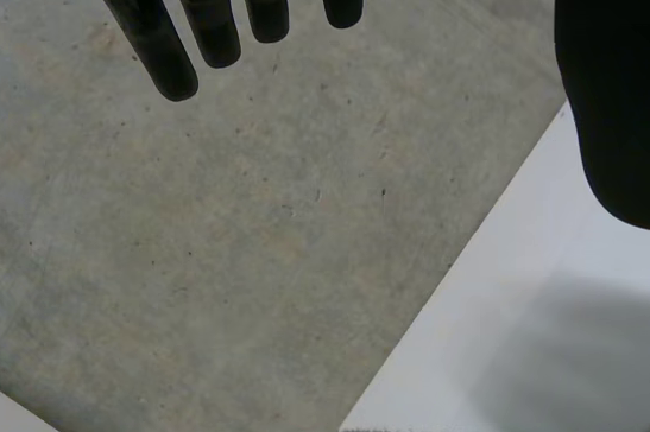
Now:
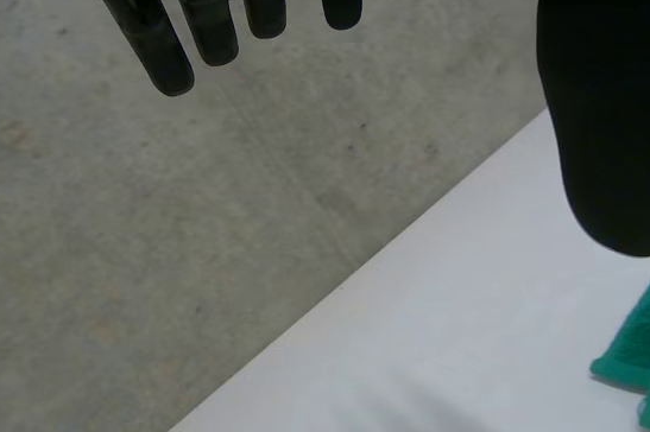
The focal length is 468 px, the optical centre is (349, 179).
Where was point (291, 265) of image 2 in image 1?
[483, 106]
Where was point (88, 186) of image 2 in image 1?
[204, 76]
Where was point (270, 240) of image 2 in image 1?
[445, 80]
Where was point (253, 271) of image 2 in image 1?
[436, 126]
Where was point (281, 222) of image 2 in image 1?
[451, 53]
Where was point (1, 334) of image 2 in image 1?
[172, 272]
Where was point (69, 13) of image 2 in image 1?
out of view
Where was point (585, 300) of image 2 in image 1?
out of view
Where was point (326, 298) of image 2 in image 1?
[544, 135]
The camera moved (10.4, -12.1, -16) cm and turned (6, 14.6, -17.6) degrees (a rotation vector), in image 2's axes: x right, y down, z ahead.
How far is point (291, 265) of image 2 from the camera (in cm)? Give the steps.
Match in image 1: (483, 106)
Lens distortion: small
Corrected for the turn = (483, 106) rotated by (-6, -14.6, 17.6) degrees = (369, 181)
Disparity in y = 181 − 265 = -84 px
Pixels from centre = 181 − 179 = 2 px
Depth = (focal length × move down − pixels from centre × move ahead) / disparity = (468 × (-12.1) − 2 × (-16)) / (-84) = (-5662.8 − (-32)) / (-84) = -5630.8 / (-84) = 67.0 cm
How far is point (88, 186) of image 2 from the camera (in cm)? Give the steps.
Match in image 1: (204, 76)
Lens distortion: small
Corrected for the turn = (204, 76) rotated by (-6, -14.6, 17.6) degrees = (102, 56)
Disparity in y = 56 − 186 = -130 px
Pixels from centre = 56 − 179 = -123 px
Depth = (focal length × move down − pixels from centre × move ahead) / disparity = (468 × (-12.1) − (-123) × (-16)) / (-130) = (-5662.8 − 1968) / (-130) = -7630.8 / (-130) = 58.7 cm
